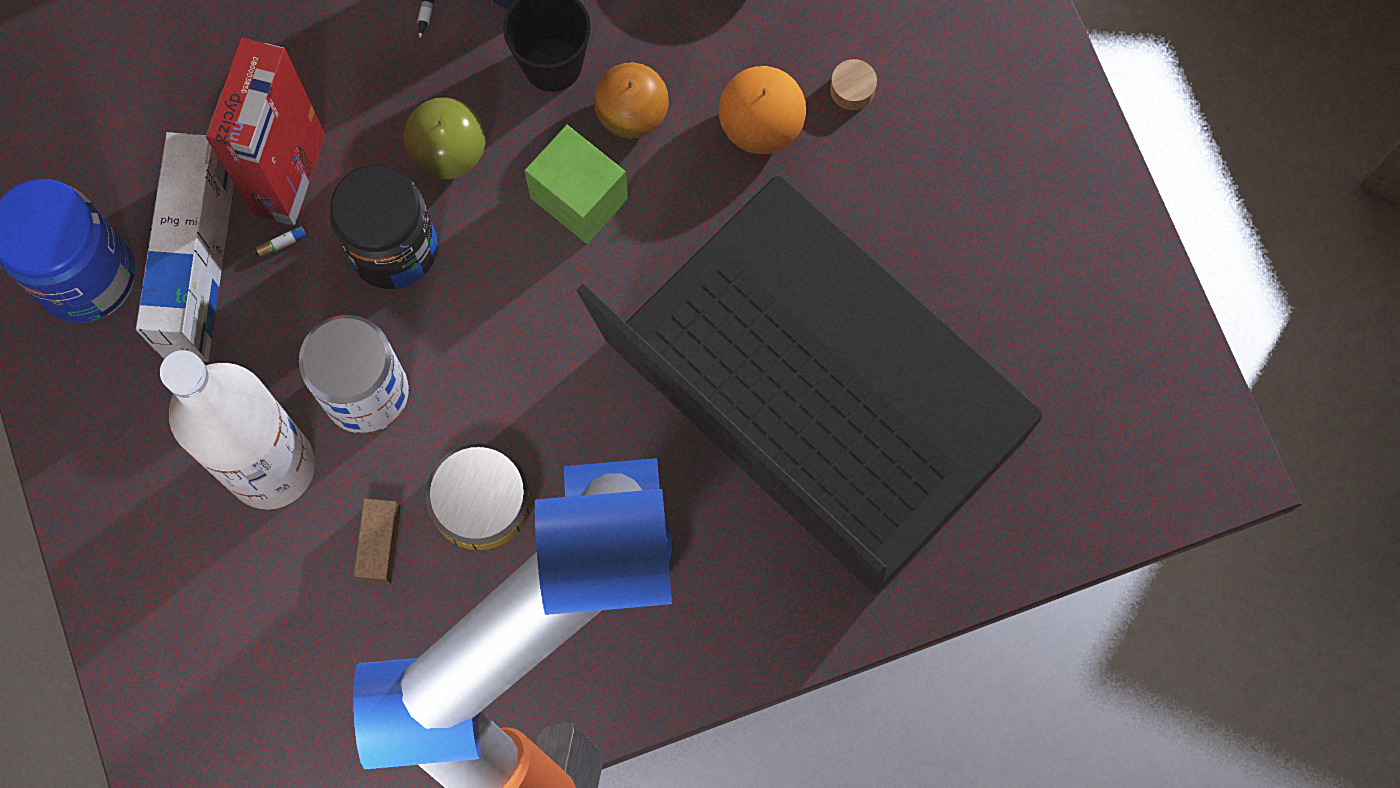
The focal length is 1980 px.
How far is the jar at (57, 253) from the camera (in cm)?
157.3
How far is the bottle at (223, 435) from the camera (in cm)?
146.0
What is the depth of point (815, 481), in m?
1.66
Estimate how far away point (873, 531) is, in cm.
164.6
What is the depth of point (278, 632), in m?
1.64
